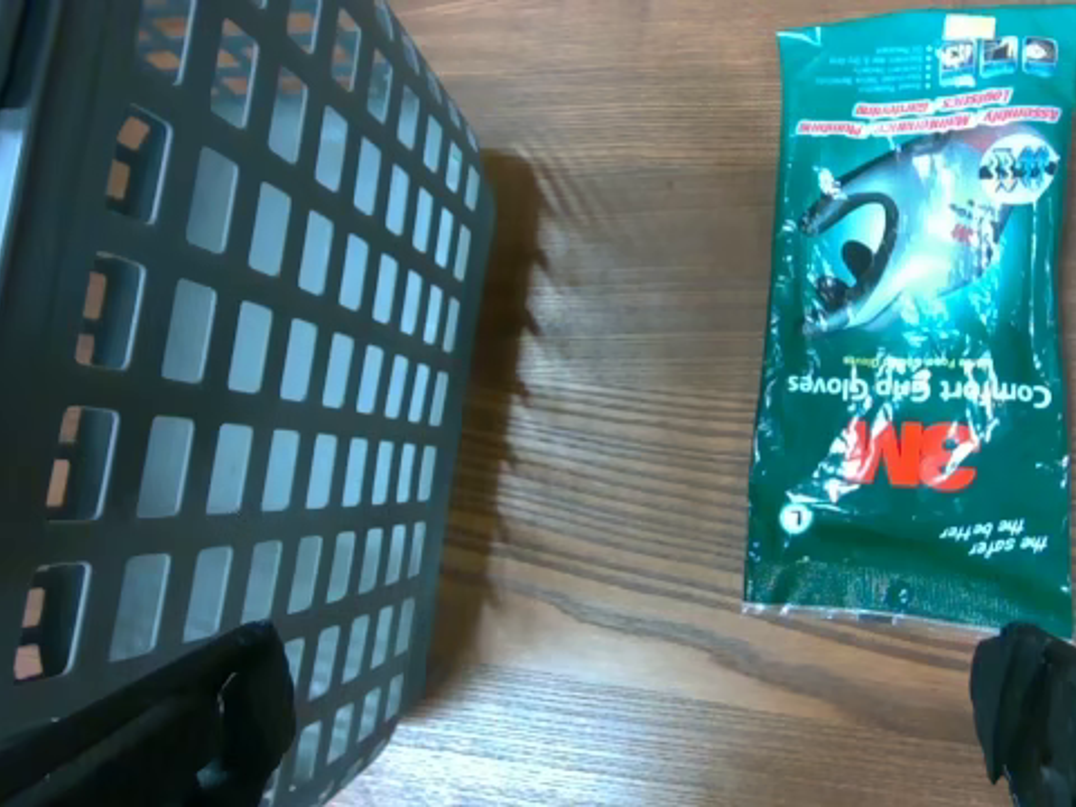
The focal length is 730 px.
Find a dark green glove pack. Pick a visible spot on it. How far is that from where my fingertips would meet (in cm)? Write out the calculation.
Where the fingertips would meet: pixel (635, 663), depth ≈ 9.5 cm
Dark green glove pack: pixel (924, 314), depth ≈ 33.7 cm
Ahead = object depth − fingertip depth = 33.7 − 9.5 = 24.2 cm
Right of the fingertips ≈ 13.2 cm
Down from the fingertips ≈ -7.6 cm
Distance = √(ahead² + right² + down²) = √(24.2² + 13.2² + (-7.6)²) = 28.6 cm
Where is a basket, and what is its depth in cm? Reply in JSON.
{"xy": [218, 337], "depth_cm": 20.1}
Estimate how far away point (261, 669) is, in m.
0.088
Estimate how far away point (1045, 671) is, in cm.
8.3
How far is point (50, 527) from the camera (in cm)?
15.6
